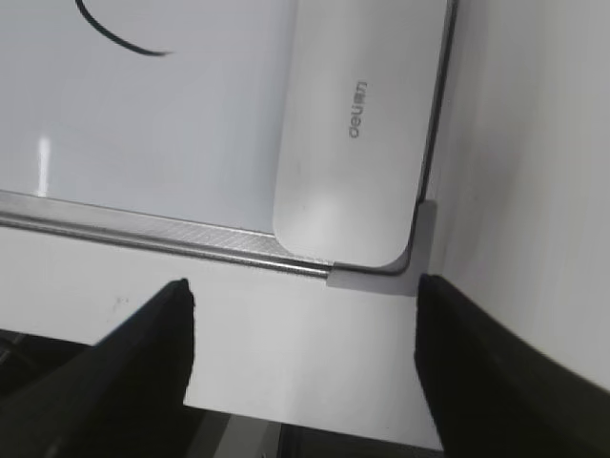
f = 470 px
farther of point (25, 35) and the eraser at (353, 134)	point (25, 35)
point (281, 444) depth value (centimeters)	25.3
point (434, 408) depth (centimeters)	10.8
